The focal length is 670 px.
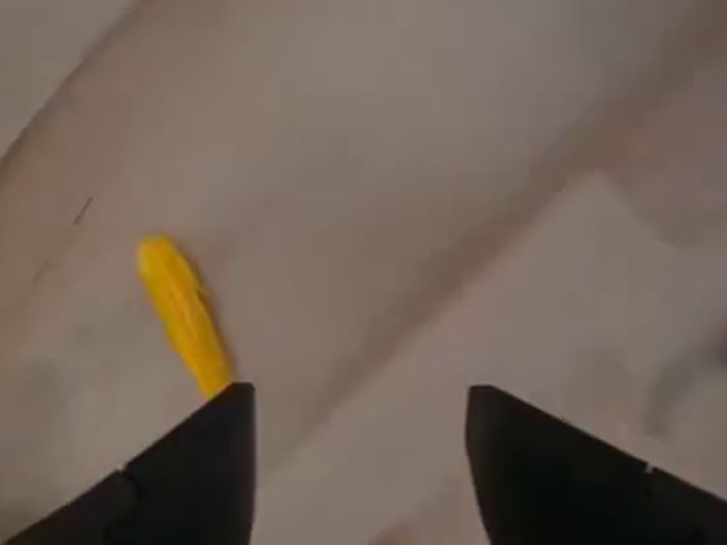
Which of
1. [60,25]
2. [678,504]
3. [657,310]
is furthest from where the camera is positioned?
[657,310]

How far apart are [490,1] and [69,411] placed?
0.654 ft

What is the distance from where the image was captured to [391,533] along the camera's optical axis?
0.24 m

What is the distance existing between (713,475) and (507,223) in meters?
0.12

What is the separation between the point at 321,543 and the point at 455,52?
178 mm

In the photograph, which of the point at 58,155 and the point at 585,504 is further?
the point at 58,155

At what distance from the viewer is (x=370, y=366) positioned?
0.766 feet

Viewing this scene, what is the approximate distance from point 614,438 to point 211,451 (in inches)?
7.82

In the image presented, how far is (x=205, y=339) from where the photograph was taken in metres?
0.22

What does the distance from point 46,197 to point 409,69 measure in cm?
12.8

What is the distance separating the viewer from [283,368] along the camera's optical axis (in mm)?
232

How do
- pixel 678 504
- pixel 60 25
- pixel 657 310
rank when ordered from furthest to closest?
pixel 657 310, pixel 60 25, pixel 678 504

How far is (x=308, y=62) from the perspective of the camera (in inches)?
8.51

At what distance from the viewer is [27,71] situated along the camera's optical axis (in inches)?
8.38

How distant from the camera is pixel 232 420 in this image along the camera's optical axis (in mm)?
87

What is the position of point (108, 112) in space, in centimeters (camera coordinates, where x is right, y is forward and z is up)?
(-8.4, 21.6, 5.3)

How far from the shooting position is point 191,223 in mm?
223

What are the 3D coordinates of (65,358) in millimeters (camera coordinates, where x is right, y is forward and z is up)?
(-107, 229, -31)

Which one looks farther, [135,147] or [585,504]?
[135,147]

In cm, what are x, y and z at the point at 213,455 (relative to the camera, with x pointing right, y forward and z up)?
(-1.7, 7.5, -2.1)

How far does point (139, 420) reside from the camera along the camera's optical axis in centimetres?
23.4

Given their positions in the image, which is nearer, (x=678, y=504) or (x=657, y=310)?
(x=678, y=504)

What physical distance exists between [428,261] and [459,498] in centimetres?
8.8
